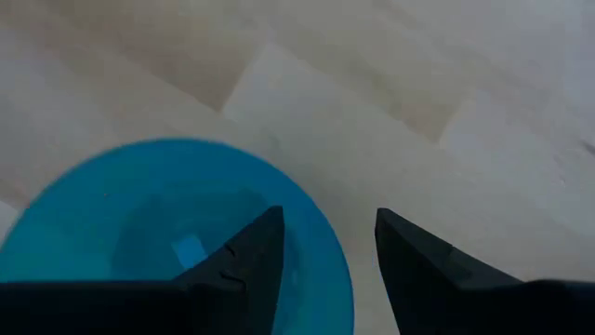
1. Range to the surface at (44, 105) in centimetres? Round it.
14 cm
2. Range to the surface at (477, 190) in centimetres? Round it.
15 cm
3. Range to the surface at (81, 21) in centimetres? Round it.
14 cm
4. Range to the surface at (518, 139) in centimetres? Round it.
16 cm
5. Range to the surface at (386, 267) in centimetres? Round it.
10 cm
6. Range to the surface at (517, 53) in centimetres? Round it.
16 cm
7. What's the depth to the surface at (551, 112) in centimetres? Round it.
16 cm
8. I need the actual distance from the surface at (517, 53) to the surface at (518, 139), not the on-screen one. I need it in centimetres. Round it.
5 cm
